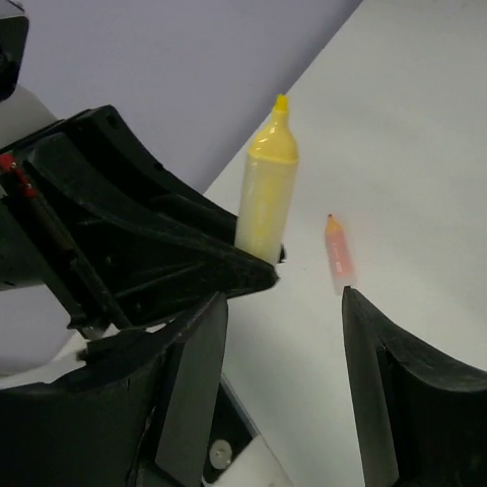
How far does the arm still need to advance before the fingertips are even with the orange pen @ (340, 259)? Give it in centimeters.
19.8 centimeters
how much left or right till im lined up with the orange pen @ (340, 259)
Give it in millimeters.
53 millimeters right
